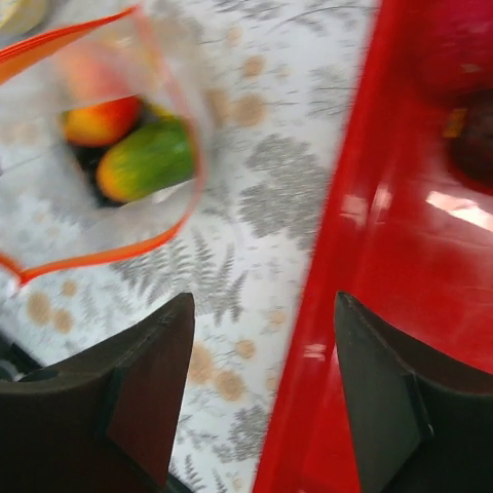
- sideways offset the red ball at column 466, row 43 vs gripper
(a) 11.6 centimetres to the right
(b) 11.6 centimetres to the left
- a
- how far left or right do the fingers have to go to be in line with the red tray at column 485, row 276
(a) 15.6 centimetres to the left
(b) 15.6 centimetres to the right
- b
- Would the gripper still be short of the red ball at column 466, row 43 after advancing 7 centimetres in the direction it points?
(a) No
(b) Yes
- b
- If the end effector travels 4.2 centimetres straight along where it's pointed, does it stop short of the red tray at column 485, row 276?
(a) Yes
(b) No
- a
